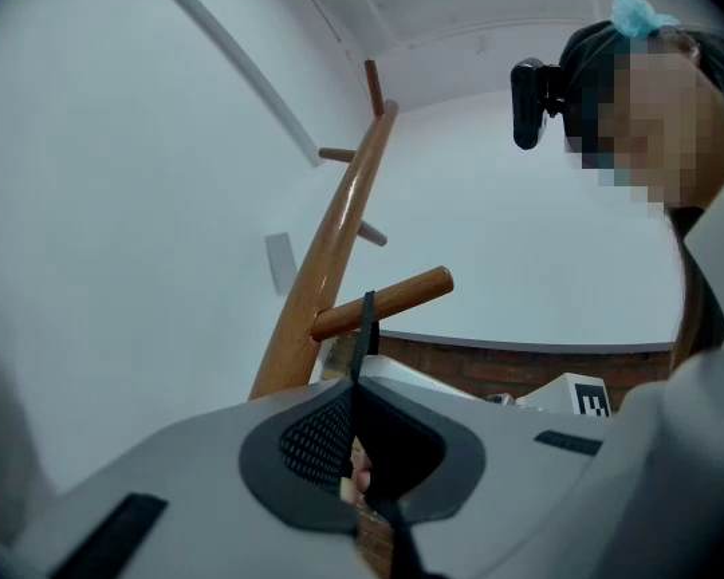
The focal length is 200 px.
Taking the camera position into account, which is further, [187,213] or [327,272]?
[187,213]

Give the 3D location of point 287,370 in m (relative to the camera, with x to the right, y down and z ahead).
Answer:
(-0.042, 0.047, 0.107)

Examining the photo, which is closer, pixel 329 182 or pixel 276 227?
pixel 276 227

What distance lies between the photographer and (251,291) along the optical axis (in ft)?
2.079

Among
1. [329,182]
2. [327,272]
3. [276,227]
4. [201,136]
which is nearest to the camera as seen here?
[327,272]

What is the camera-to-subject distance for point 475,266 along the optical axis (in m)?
0.482

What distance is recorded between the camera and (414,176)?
763 millimetres

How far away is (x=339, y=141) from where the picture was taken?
93.5cm

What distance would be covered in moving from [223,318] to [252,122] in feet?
2.384

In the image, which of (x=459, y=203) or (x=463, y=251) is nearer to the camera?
(x=463, y=251)

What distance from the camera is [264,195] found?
0.652 meters

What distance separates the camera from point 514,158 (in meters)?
0.568

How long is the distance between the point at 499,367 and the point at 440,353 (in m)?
0.168

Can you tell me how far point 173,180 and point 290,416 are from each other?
2.249ft

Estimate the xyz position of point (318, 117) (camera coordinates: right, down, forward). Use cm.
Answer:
(-20.0, -84.3, 78.7)

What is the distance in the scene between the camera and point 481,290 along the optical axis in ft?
1.469

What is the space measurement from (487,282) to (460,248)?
12.5 cm

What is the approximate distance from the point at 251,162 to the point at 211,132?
0.177 metres

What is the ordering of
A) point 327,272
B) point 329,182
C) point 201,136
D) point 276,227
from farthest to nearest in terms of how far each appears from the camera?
point 329,182 → point 276,227 → point 201,136 → point 327,272

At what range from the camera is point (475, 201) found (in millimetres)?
570

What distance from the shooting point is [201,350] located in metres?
0.486

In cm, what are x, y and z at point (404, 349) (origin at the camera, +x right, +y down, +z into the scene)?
(13.4, 18.8, 62.2)

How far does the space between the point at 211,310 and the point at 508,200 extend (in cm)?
95.8
